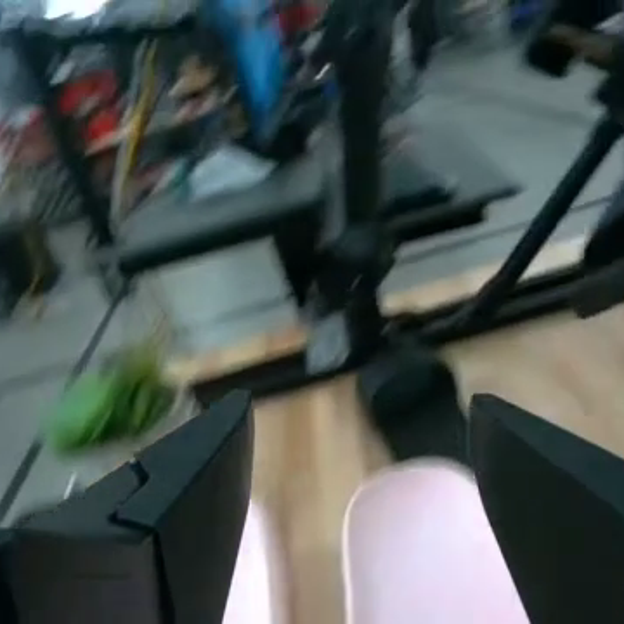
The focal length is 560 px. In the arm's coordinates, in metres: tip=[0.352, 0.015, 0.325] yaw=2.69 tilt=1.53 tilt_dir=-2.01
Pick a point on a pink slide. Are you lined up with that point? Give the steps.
Pink slide: pixel (429, 578)
Where the gripper would land, going straight down: below the image
Error right in the image ≈ -0.003 m
Error up in the image ≈ 0.085 m
Image right, in the arm's axes = (cos(yaw), sin(yaw)) = (cos(2.69), sin(2.69)) = (-0.900, 0.436)
Image up, in the arm's axes = (-sin(yaw), cos(yaw)) = (-0.436, -0.900)
Move = error right × image right + error up × image up = -0.003 × (-0.900, 0.436) + 0.085 × (-0.436, -0.900) = (-0.034, -0.078) m
Target = tip + move = (0.352, 0.015) + (-0.034, -0.078) = (0.318, -0.063) m
Distance to move = √((-0.034)² + (-0.078)²) = 0.085 m
Lined up (within 0.02 m)? 0.085 ≥ 0.02, so no
